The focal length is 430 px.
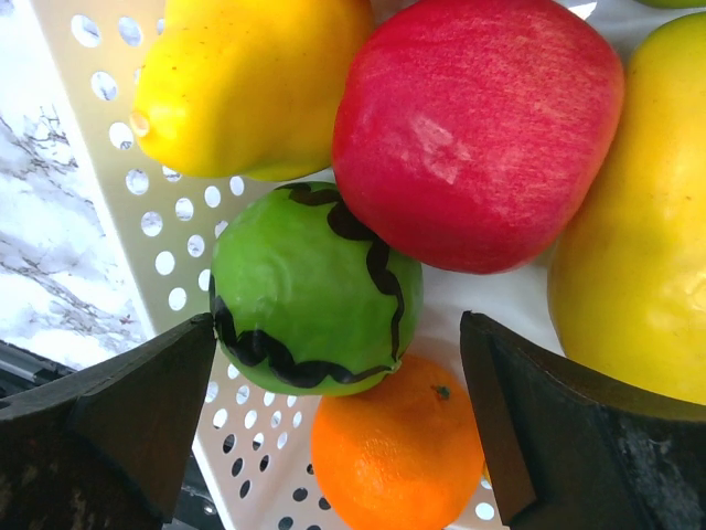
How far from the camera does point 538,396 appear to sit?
0.288 feet

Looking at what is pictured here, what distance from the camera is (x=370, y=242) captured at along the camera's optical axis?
13.7cm

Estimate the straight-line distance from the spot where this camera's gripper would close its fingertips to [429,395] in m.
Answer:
0.05

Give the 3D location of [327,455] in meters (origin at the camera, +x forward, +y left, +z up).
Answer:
(0.169, 0.011, -0.073)

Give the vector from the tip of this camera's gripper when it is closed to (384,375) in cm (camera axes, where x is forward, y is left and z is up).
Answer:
(0.4, -1.6, -1.9)

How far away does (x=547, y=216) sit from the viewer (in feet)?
0.32

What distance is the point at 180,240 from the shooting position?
15.7cm

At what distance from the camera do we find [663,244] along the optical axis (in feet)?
0.35

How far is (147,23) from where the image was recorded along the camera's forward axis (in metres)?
0.14

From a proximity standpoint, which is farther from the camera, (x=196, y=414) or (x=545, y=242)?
(x=196, y=414)

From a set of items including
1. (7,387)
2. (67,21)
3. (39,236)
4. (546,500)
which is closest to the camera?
(546,500)

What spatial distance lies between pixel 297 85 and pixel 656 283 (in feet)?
0.35

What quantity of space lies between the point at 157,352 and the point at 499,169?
9.2 centimetres

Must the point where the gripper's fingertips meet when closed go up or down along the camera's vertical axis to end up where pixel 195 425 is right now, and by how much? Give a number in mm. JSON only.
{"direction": "down", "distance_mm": 28}

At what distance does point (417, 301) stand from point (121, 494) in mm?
102

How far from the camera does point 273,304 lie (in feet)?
0.43

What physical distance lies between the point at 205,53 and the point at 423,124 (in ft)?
0.18

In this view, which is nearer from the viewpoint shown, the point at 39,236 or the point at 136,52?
the point at 136,52

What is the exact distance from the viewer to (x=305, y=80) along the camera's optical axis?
117 mm

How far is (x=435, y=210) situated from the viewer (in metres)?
0.10

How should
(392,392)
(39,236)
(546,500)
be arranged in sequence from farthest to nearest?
(39,236) → (392,392) → (546,500)

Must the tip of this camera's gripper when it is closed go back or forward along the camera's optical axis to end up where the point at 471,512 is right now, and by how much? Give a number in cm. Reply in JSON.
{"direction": "forward", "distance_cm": 4.6}

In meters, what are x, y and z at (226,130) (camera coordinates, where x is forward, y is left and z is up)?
(0.105, 0.032, 0.033)

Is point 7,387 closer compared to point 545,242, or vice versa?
point 545,242

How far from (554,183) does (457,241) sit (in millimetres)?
25

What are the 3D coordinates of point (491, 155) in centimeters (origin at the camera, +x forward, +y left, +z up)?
(9.2, -2.9, 2.4)

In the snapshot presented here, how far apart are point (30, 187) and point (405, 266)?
0.27m
